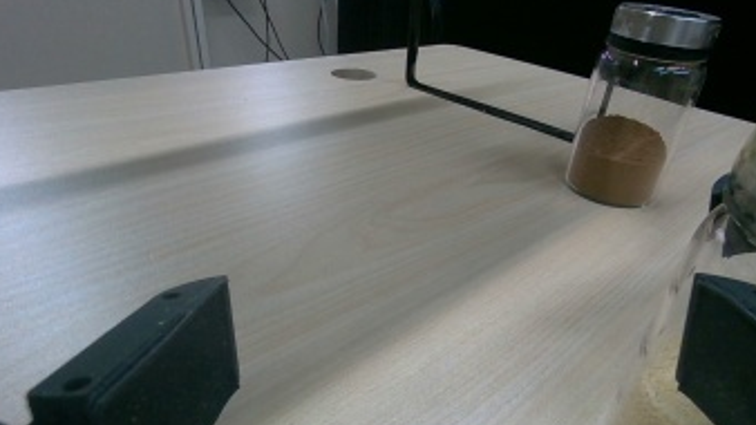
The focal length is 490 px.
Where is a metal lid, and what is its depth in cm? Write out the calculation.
Position in the image: (647, 23)
Opposite edges: (614, 17), (716, 34)
Apparent size = √((716 − 614)² + (34 − 17)²) = 103 px
Real size ≈ 5.1 cm
Distance from the camera = focal length × real size / apparent size = 490 × 5.1 / 103 = 24.3 cm
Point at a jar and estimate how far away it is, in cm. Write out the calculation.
Position in the image: (649, 70)
Opposite edges: (592, 85), (682, 119)
Apparent size = √((682 − 592)² + (119 − 85)²) = 96 px
Real size ≈ 5.3 cm
Distance from the camera = focal length × real size / apparent size = 490 × 5.3 / 96 = 27.1 cm
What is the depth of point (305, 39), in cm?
177.3
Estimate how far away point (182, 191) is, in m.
0.268
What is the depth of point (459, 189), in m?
0.303
